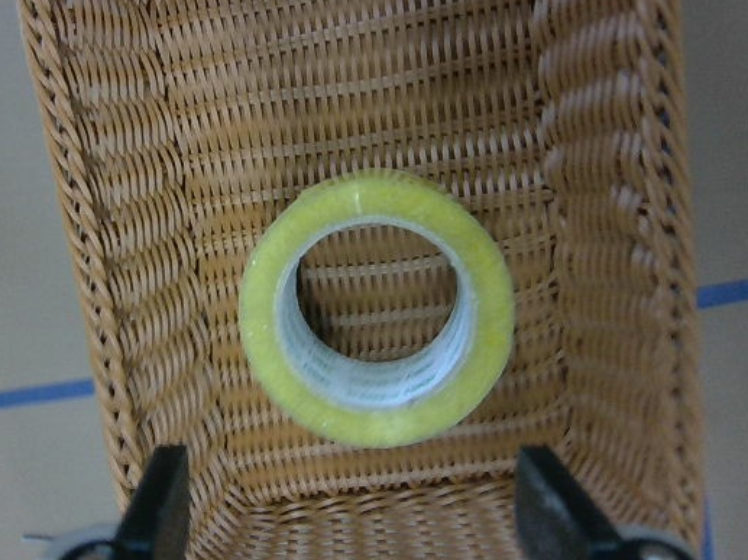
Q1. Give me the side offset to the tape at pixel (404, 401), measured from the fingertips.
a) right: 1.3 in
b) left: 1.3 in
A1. a

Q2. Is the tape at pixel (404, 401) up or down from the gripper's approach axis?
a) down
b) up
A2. a

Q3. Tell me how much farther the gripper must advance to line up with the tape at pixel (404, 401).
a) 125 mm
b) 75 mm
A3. a

